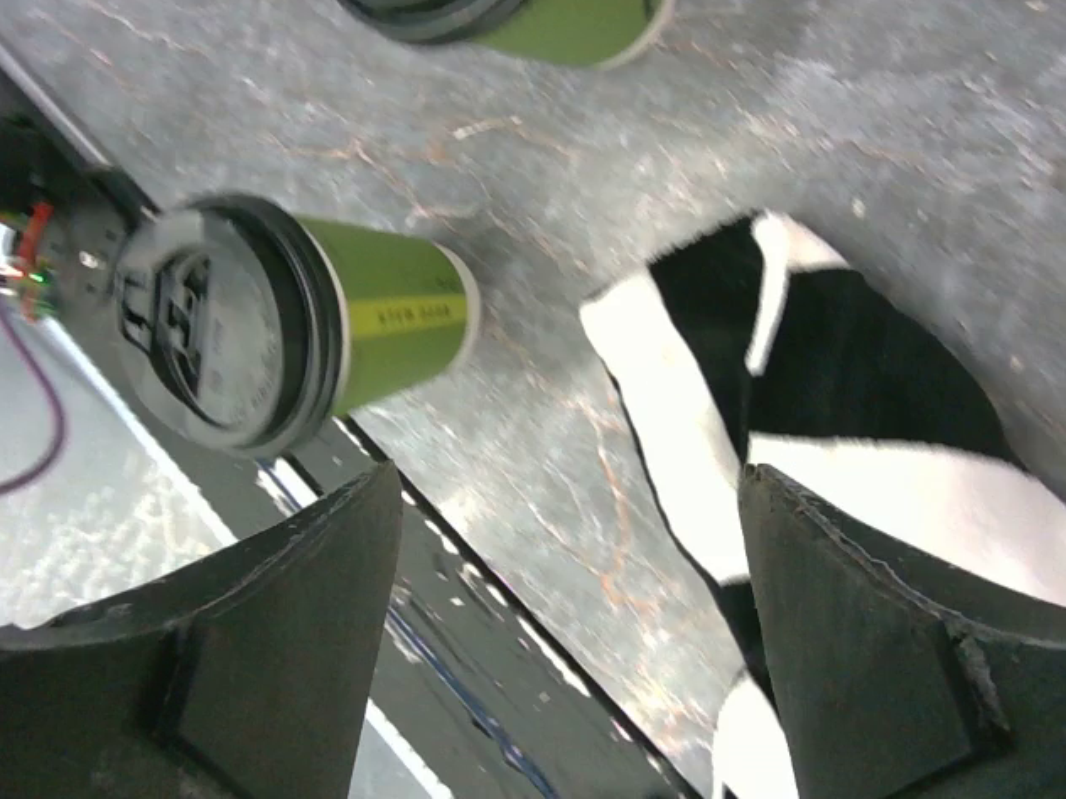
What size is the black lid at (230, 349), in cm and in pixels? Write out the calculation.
Actual size: about 8.2 cm
Endpoints: (230, 196), (230, 450)
Apparent size = 450 - 196 = 254 px
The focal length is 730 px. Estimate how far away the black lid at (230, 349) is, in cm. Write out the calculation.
Distance from the camera = focal length * actual size / apparent size = 730 * 8.2 / 254 = 23.6 cm
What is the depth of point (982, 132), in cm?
23.1
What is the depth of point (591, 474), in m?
0.316
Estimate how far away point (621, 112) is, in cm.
28.3
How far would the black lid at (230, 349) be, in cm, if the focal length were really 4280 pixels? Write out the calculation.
Distance from the camera = focal length * actual size / apparent size = 4280 * 8.2 / 254 = 138.2 cm
